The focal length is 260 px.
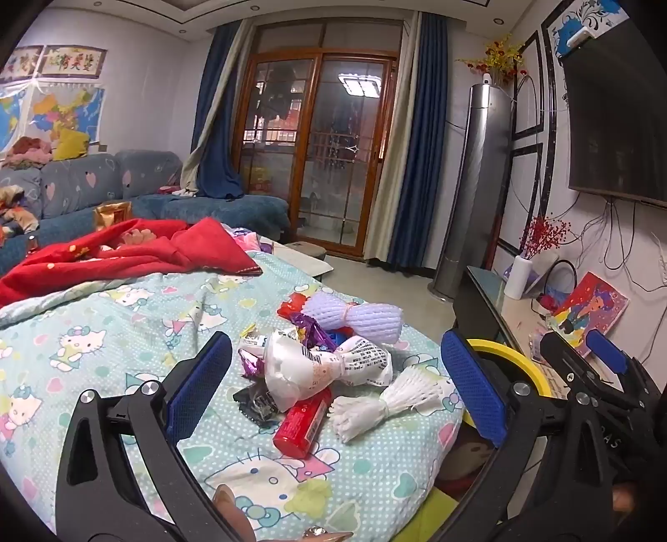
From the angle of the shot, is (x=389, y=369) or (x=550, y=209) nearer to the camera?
(x=389, y=369)

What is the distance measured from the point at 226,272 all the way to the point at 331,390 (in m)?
0.386

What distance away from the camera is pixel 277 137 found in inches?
98.95

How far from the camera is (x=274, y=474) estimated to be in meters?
0.164

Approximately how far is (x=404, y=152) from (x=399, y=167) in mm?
140

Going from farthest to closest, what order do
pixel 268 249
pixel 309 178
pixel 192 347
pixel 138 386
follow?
1. pixel 309 178
2. pixel 268 249
3. pixel 192 347
4. pixel 138 386

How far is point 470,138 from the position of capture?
1.588 m

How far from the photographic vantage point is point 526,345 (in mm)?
634

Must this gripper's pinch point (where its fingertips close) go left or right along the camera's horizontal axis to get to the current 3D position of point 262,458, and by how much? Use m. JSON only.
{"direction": "left", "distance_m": 0.062}

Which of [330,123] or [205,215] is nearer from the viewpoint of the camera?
[205,215]

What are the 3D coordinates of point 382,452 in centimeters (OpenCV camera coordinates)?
(4.8, 18.4, 20.2)

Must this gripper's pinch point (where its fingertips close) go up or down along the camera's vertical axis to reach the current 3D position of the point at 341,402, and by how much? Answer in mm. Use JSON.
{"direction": "down", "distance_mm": 98}

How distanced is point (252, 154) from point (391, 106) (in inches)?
62.71

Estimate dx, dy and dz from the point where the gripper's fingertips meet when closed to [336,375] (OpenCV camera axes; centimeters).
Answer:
(0.3, 7.9, 12.1)

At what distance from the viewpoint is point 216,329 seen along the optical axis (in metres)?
0.357

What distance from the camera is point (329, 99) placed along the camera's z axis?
89.33 inches

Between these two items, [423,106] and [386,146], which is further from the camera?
[386,146]

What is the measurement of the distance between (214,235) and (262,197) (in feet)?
6.155

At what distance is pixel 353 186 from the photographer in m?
2.504

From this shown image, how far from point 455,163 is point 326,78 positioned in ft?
5.176

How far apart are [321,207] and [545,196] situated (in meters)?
2.096

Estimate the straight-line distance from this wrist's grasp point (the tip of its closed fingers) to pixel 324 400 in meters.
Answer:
0.164

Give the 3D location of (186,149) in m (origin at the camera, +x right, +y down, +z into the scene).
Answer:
(-1.813, -1.435, 2.575)

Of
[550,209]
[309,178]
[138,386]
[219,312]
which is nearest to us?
[138,386]

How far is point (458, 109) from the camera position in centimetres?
178.7

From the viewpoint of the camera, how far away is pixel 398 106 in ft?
5.978

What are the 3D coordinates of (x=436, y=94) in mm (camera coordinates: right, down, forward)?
(887, -1468, 1714)
